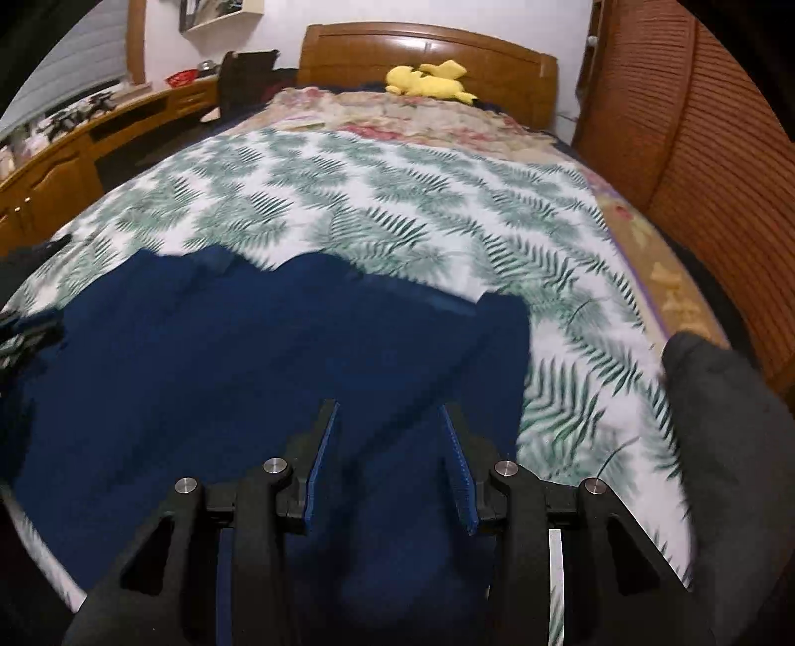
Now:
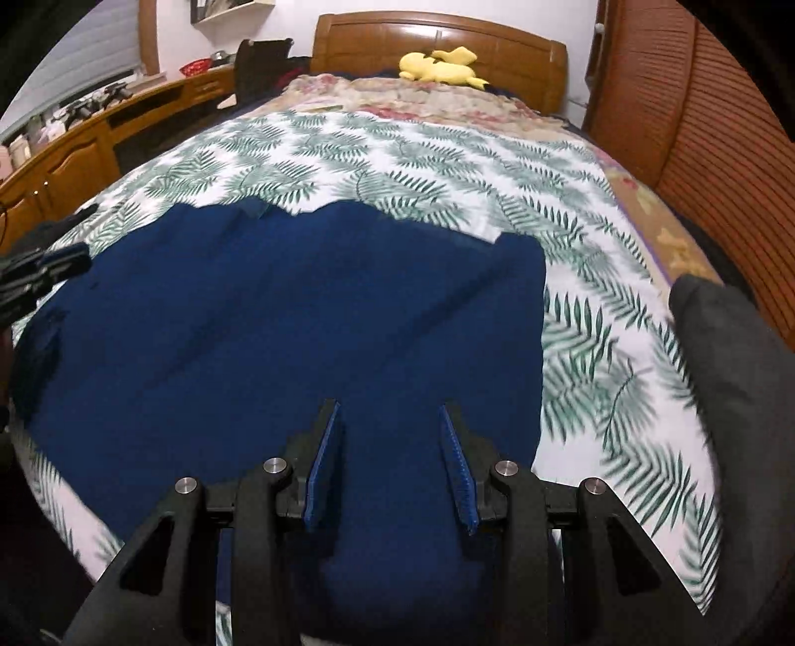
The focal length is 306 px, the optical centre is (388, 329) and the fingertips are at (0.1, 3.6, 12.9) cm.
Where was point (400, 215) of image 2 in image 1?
[373, 268]
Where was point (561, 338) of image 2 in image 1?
[542, 416]
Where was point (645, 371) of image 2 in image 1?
[630, 443]
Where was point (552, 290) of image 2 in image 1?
[536, 357]
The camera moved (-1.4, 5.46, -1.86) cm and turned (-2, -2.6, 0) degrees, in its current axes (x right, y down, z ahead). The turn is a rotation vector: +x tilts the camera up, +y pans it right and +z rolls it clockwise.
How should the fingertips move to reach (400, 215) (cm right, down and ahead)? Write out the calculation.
Match in image 1: (373, 268)
Lens distortion: too large to triangulate
Estimated depth ≈ 33.5 cm
Right of the camera ≈ 1.3 cm
Down from the camera ≈ -13.1 cm
Offset = (right, down, depth) - fingertips = (1.3, -13.1, 33.5) - (0.1, 3.6, 12.9) = (1.2, -16.7, 20.6) cm
Would the fingertips close on that exact spot? no
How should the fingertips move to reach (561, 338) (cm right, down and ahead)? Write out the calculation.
Match in image 1: (542, 416)
Lens distortion: too large to triangulate
Estimated depth ≈ 22.7 cm
Right of the camera ≈ 14.4 cm
Down from the camera ≈ 0.7 cm
Offset = (right, down, depth) - fingertips = (14.4, 0.7, 22.7) - (0.1, 3.6, 12.9) = (14.3, -2.9, 9.8) cm
Would the fingertips close on that exact spot? no
